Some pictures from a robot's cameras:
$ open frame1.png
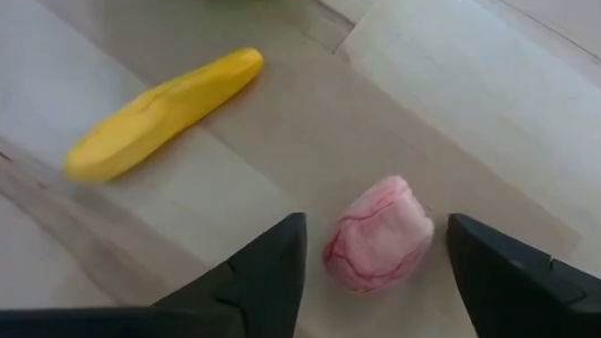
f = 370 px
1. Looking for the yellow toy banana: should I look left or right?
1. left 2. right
1. left
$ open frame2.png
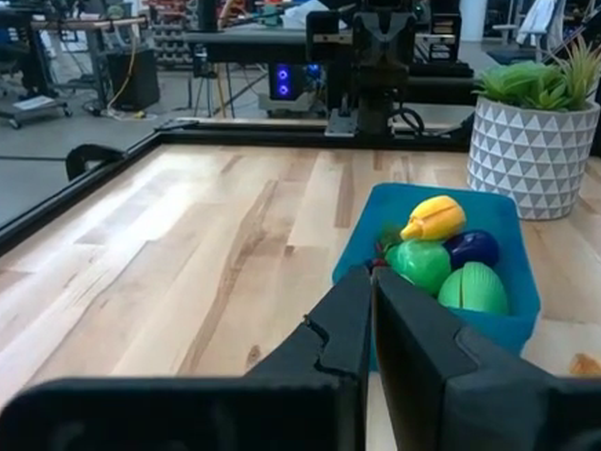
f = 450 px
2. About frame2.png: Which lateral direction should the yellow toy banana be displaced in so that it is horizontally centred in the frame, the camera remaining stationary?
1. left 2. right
1. left
